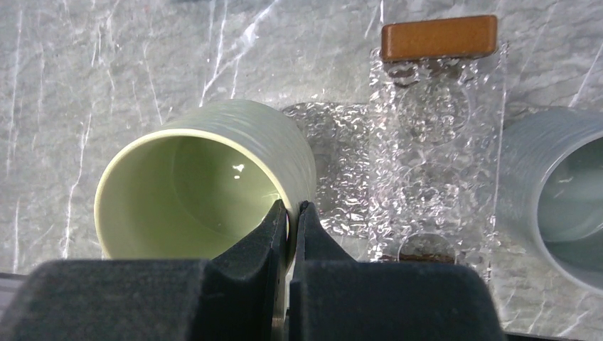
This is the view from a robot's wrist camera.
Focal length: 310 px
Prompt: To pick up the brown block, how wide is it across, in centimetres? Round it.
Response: 2 cm

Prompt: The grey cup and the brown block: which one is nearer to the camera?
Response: The brown block

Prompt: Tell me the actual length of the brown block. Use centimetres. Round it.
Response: 6 cm

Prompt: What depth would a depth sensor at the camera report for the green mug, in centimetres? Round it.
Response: 19 cm

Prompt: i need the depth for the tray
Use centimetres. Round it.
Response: 19 cm

